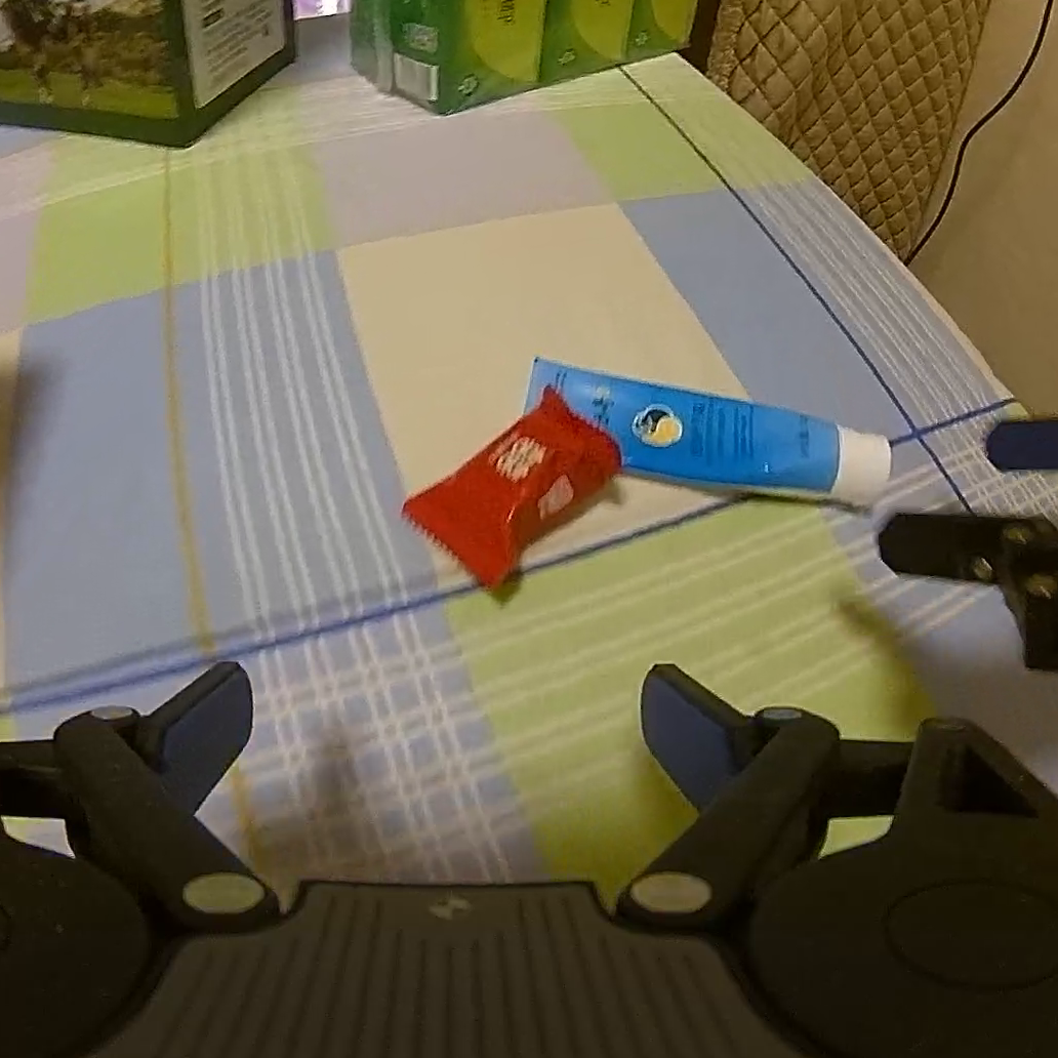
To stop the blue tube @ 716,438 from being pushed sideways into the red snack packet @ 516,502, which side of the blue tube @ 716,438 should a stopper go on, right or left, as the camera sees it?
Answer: Left
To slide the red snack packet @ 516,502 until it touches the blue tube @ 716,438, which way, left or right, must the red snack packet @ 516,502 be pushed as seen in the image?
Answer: Right
